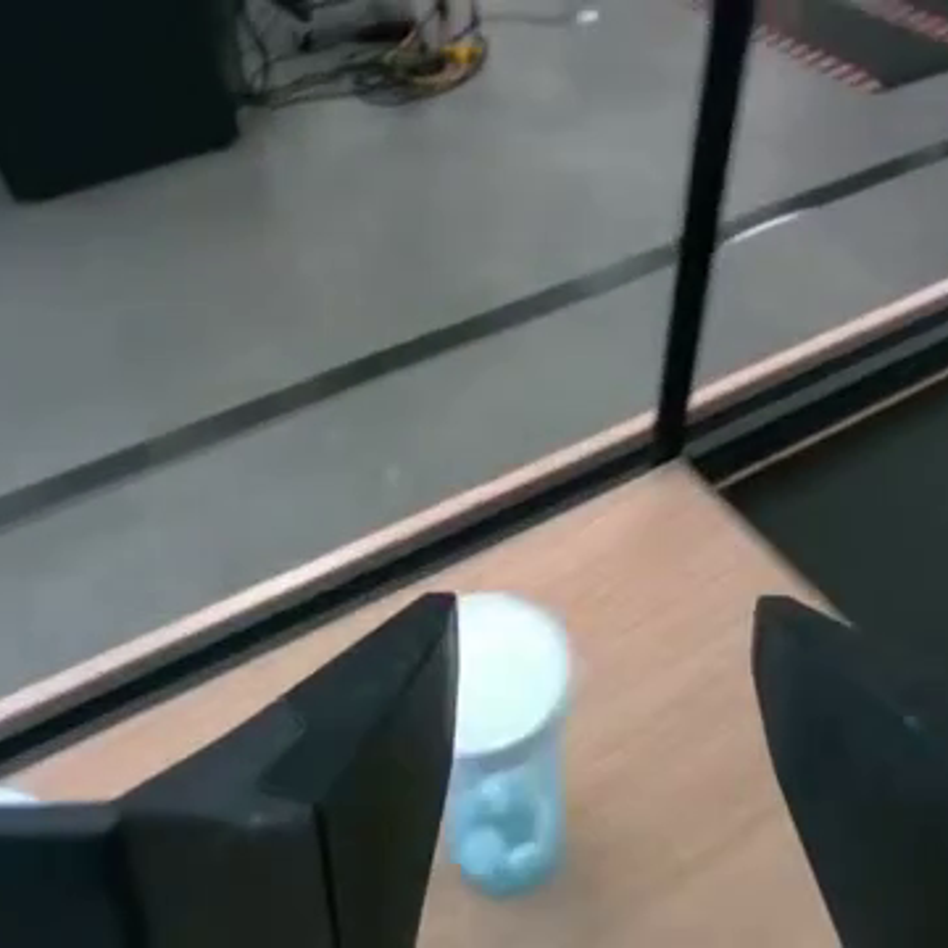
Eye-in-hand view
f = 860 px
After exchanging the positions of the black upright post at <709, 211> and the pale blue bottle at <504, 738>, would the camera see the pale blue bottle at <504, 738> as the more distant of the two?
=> yes
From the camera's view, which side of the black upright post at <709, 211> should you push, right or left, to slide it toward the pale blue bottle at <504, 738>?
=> right
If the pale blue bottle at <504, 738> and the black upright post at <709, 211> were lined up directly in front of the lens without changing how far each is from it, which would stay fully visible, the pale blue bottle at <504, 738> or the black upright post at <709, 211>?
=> the pale blue bottle
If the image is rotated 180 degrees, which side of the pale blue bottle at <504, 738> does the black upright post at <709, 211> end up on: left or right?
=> left
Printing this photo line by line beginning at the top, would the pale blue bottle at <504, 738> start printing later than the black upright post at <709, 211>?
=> yes
